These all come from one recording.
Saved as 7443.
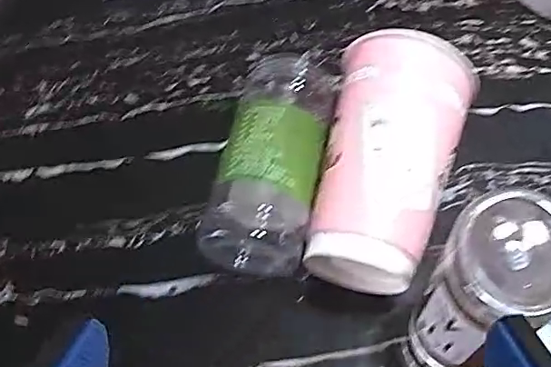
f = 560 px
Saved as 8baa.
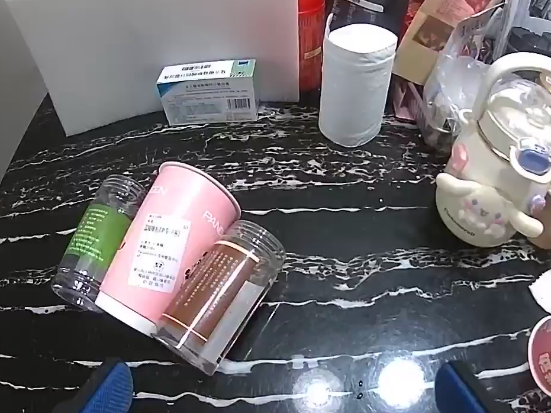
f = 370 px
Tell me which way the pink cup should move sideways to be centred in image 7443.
Left.
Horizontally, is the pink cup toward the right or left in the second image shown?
Left.
